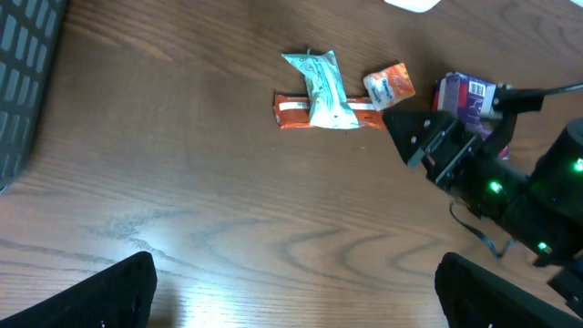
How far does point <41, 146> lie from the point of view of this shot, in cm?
32.9cm
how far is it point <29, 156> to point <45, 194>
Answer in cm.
4.5cm
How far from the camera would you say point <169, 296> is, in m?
0.374m
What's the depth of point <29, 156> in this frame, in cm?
32.6cm
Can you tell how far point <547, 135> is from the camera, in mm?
597mm
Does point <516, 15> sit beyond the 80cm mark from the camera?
nope
